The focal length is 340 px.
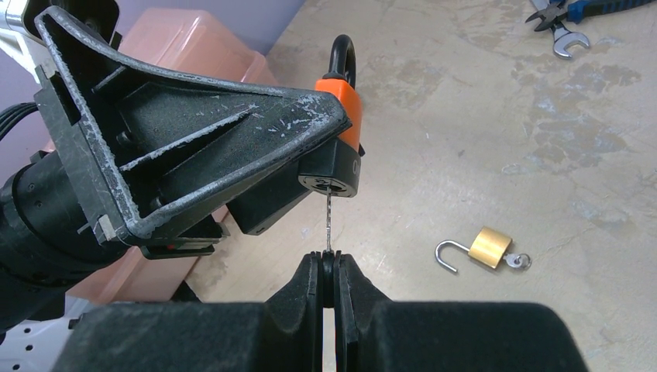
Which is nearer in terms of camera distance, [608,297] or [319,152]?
[319,152]

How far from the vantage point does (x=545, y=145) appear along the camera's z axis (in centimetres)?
37.3

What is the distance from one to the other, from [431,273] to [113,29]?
13.87 inches

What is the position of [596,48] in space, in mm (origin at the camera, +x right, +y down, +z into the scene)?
(307, -166, 389)

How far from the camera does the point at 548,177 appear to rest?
358 mm

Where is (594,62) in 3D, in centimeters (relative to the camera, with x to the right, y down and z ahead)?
(30.0, -14.8, 38.4)

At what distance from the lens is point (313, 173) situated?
0.129m

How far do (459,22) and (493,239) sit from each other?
0.339 m

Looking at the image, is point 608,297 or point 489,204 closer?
point 608,297

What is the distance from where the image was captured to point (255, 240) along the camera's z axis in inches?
20.33

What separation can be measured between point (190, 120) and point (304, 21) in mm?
646

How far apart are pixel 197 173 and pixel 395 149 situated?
36.7cm

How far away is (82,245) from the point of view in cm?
14.8

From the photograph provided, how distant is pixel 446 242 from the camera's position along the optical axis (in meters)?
0.379

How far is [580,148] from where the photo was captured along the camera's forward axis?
355 mm

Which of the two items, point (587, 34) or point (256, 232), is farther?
point (587, 34)

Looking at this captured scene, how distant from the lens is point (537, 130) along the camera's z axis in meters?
0.383

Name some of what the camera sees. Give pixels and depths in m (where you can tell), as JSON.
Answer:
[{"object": "small brass padlock", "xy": [490, 247], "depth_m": 0.345}, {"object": "thin silver key", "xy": [328, 222]}]
